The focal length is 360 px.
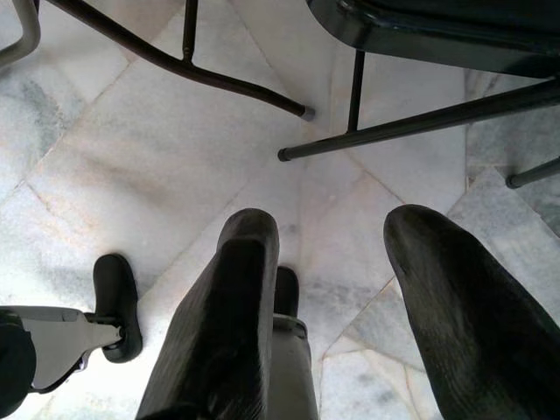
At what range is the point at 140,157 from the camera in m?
0.67

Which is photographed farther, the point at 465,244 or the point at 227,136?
the point at 227,136

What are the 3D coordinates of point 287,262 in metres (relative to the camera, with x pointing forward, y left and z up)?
(0.658, -0.011, -0.104)

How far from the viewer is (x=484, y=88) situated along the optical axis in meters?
0.68

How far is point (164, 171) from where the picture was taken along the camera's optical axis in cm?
66.8

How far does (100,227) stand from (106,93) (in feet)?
0.84

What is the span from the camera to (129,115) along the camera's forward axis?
2.206 feet

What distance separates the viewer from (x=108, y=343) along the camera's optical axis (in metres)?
0.56

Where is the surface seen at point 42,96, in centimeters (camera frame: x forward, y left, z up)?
(67.8, 46.0, 21.2)

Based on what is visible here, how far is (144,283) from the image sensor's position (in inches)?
25.99

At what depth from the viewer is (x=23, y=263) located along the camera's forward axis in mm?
667

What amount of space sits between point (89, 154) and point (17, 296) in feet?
0.98

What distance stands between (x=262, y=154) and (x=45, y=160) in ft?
1.36

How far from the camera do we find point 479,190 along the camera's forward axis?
66.2cm

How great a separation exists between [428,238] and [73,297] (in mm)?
738

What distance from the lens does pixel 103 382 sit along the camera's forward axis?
655 mm

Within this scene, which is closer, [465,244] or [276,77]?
[465,244]

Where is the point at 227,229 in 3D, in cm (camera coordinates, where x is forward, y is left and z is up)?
(10.3, 1.6, -0.7)

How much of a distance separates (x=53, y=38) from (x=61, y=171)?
0.26m

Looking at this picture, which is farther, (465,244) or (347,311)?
(347,311)

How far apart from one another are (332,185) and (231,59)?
0.31 metres
